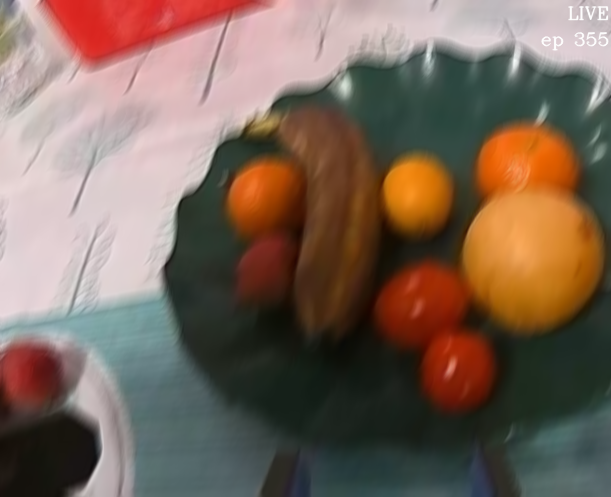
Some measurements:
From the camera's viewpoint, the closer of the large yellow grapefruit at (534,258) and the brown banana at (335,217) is the large yellow grapefruit.
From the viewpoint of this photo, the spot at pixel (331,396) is 20.2 centimetres away.
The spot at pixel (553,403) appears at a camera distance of 16.8 centimetres.
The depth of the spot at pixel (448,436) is 17.4 centimetres.
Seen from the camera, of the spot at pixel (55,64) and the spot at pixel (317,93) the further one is the spot at pixel (55,64).
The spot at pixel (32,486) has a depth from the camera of 9.6 centimetres.
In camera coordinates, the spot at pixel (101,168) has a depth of 39.8 centimetres.
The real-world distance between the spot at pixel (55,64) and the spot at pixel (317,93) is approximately 41.7 centimetres.
